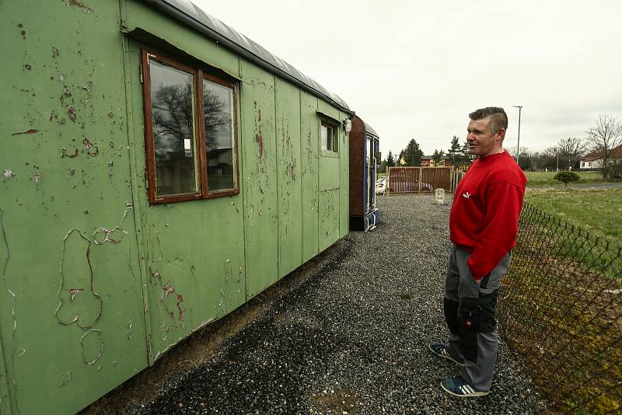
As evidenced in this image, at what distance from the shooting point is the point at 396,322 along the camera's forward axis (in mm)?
3439

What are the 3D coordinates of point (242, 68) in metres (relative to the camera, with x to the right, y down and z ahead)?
(-0.73, -1.46, 3.22)

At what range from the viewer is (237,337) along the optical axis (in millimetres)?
3133

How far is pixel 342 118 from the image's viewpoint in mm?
6488

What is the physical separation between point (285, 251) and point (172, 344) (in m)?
1.97

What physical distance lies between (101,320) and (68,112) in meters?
1.29

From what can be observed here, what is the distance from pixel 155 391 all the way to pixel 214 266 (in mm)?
1055

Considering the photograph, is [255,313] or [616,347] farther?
[255,313]

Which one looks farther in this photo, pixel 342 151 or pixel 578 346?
pixel 342 151

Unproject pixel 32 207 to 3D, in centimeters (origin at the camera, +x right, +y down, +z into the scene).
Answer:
(-146, 0, 160)

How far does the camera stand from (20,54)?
1.53 m

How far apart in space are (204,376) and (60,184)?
5.95ft

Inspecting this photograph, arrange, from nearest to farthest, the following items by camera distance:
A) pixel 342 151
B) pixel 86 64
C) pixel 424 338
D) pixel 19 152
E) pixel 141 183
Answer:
pixel 19 152, pixel 86 64, pixel 141 183, pixel 424 338, pixel 342 151

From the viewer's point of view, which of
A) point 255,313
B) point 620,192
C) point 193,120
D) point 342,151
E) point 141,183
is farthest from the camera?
point 620,192

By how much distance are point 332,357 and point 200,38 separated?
10.1 ft

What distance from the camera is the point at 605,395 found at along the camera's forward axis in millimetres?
2150

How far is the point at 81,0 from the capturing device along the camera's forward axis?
1790 millimetres

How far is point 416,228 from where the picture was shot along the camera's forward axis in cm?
875

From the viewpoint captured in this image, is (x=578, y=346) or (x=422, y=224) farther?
(x=422, y=224)

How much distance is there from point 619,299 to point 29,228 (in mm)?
3787

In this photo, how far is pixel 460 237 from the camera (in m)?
2.23

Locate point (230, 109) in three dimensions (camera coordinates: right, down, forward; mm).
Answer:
(-805, -984, 3055)

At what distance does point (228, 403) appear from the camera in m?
2.23
